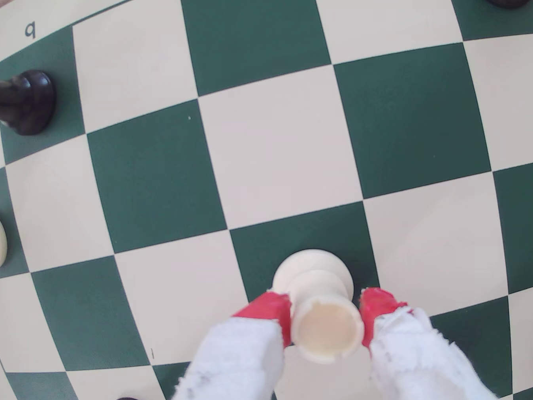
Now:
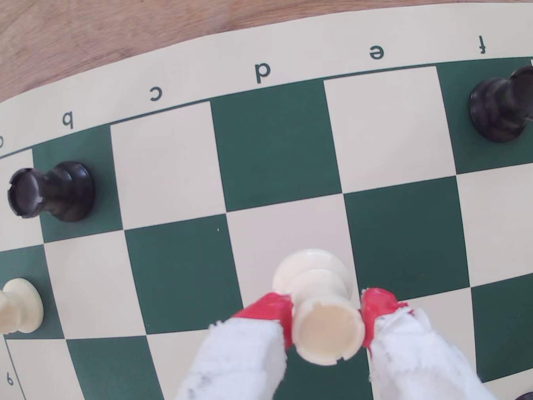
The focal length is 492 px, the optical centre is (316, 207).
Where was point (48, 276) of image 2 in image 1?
[10, 203]
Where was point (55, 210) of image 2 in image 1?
[10, 118]
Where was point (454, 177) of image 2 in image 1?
[461, 44]
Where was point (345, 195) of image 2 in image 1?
[336, 66]
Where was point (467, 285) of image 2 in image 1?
[488, 169]
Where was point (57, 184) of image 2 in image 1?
[12, 90]
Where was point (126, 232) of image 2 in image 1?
[88, 136]
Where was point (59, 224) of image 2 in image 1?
[19, 139]
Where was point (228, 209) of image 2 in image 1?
[200, 94]
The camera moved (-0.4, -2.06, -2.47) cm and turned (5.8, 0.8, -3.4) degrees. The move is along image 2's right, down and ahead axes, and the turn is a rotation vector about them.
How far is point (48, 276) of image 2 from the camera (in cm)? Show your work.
Same point in image 1: (10, 203)
Lens distortion: too large to triangulate
Depth by eye ≈ 15.7 cm
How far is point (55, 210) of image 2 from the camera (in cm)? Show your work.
Same point in image 1: (10, 118)
Lens distortion: too large to triangulate
Depth by eye ≈ 13.8 cm
